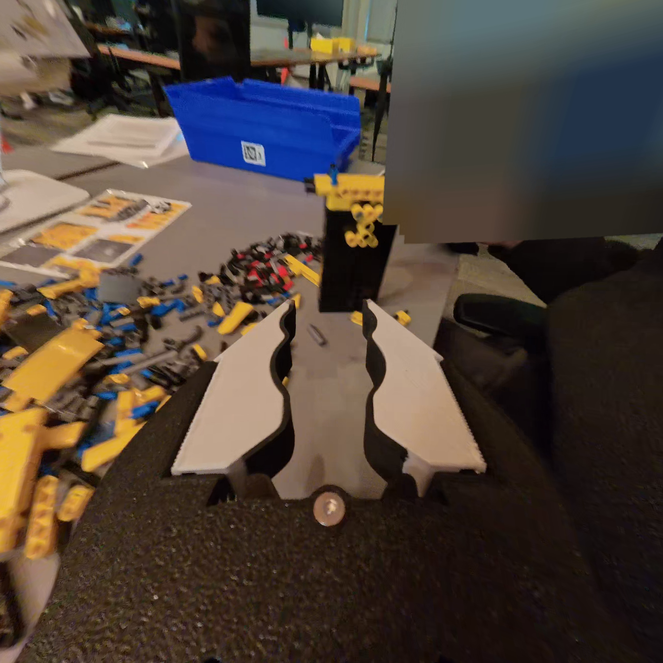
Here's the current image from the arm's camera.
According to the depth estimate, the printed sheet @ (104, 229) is 34.1 cm from the camera.
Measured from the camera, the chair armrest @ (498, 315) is 39.9 cm away.
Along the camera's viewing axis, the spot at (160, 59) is 170.7 cm out.
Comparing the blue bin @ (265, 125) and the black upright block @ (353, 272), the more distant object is the blue bin.
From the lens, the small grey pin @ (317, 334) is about 24.8 cm away.
